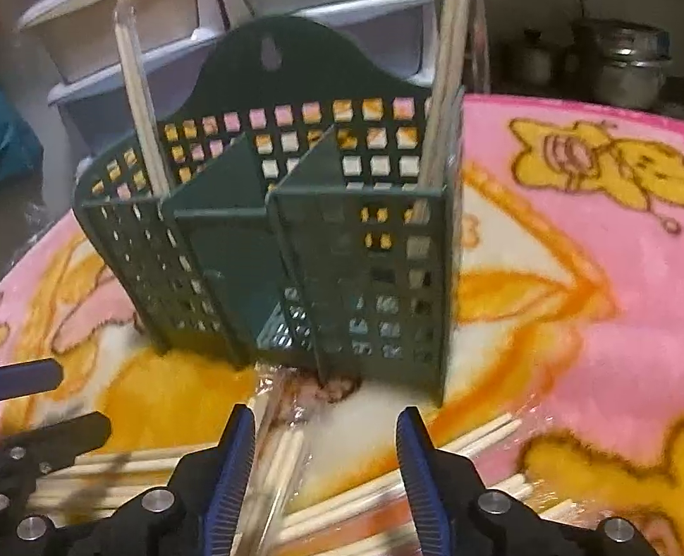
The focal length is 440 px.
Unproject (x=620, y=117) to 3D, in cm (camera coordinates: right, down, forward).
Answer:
(33.8, -20.1, 42.2)

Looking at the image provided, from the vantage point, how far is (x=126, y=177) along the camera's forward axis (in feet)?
0.690

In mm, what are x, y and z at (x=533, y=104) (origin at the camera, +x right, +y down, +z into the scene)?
(234, -216, 464)

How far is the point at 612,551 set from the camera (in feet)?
0.192

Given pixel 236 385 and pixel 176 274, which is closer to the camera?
pixel 176 274

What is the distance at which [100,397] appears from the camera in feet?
0.741

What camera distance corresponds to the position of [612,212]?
279mm

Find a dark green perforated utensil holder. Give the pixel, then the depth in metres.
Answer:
[300, 243], 0.159 metres

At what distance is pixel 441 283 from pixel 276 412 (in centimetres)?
10.3

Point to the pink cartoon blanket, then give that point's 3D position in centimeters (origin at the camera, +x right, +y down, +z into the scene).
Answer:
(646, 286), at (18.8, 0.1, 22.0)

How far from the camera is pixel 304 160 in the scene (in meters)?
0.171

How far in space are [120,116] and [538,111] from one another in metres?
0.671

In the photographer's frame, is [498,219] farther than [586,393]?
Yes

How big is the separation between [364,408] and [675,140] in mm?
469

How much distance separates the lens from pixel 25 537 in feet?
0.183

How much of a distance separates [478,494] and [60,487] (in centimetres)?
21.3

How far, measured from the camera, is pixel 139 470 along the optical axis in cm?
18.1

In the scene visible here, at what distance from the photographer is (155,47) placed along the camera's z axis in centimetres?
61.7

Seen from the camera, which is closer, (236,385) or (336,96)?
(336,96)
